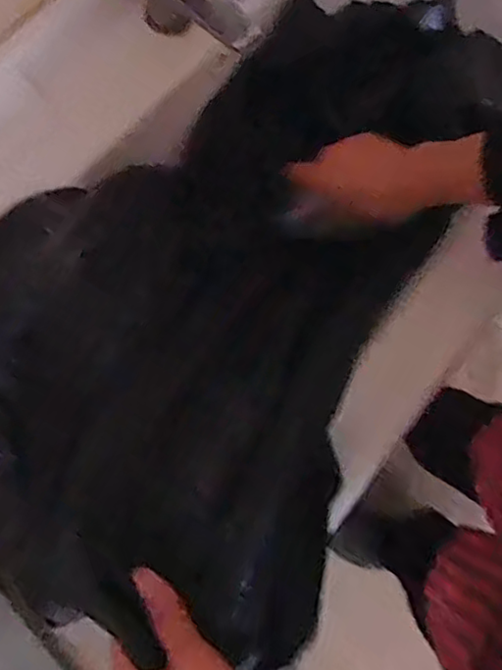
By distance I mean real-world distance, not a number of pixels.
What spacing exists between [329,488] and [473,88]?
0.382 meters

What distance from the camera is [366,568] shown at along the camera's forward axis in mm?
1116

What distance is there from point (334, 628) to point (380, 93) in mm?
800

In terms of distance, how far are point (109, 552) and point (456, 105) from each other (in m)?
0.480

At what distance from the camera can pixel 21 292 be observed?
1.508ft

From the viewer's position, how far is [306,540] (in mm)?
445

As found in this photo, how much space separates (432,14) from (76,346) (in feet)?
1.459

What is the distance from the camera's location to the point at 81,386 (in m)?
0.456

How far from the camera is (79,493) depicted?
16.67 inches

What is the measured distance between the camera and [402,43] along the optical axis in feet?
1.848

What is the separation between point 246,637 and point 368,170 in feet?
1.106

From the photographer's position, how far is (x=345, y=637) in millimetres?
1041

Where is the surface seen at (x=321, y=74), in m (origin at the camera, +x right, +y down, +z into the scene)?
(0.072, -0.266, 0.586)

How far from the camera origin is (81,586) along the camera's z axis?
392 mm

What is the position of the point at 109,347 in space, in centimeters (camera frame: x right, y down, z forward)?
(-11.1, 0.6, 47.7)

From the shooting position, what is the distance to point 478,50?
0.559 m

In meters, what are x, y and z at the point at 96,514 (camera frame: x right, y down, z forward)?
(-0.102, 0.109, 0.419)

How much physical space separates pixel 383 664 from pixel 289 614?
0.690 m
